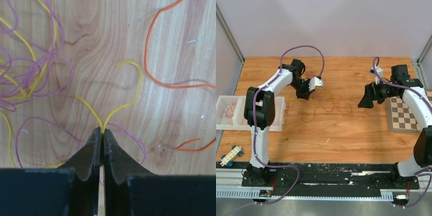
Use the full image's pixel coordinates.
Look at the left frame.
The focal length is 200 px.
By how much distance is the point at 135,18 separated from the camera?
16.3 centimetres

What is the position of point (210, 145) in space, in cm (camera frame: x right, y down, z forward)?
(10.6, 3.8, 20.1)

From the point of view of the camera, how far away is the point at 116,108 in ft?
0.610

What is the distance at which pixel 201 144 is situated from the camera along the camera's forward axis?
201mm

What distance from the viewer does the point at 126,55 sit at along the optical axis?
6.75 inches

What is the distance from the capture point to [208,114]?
0.191m

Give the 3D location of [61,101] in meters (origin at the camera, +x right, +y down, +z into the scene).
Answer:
(-0.044, -0.006, 0.182)

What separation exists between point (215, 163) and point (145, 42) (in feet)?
0.491

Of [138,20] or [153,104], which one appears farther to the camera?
[153,104]

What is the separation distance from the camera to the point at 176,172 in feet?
0.690

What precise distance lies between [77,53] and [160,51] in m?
0.072

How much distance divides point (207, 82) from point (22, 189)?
0.615 feet

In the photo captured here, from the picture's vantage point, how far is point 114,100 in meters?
0.183

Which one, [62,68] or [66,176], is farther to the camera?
[62,68]

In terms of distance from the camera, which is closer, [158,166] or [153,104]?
[153,104]

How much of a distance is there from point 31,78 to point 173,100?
133 mm

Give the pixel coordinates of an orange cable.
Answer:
(197, 85)

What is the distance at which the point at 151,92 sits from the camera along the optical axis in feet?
0.599
